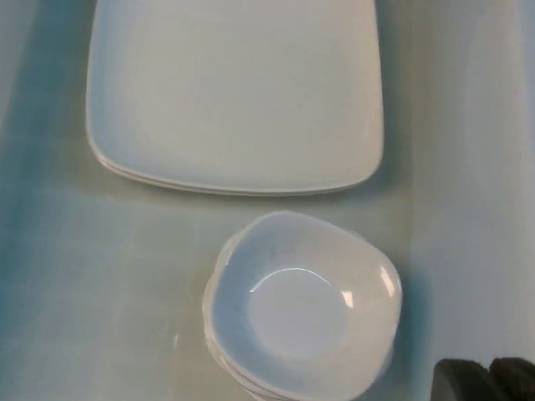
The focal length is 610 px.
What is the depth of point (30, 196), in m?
0.463
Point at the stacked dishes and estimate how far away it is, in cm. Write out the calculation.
Pixel: (301, 307)
Edges: (209, 279), (391, 353)
Size in pixels = √((391 - 209)² + (353 - 279)²) = 196 px
Physical size ≈ 13.0 cm
Depth = focal length × physical size / size in pixels = 610 × 13.0 / 196 = 40.5 cm
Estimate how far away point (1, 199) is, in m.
0.458
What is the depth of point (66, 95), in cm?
49.9
